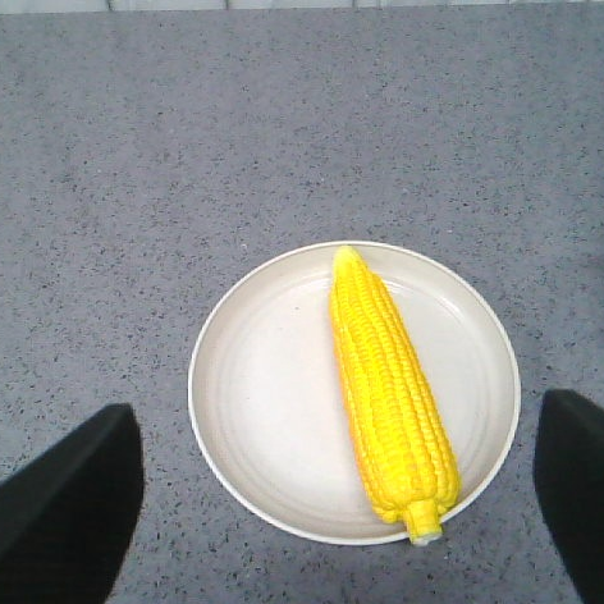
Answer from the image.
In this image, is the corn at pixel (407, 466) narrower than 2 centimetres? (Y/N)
N
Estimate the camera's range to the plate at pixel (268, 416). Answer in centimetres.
roughly 38.1 centimetres
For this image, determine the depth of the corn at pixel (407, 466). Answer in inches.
roughly 12.4 inches
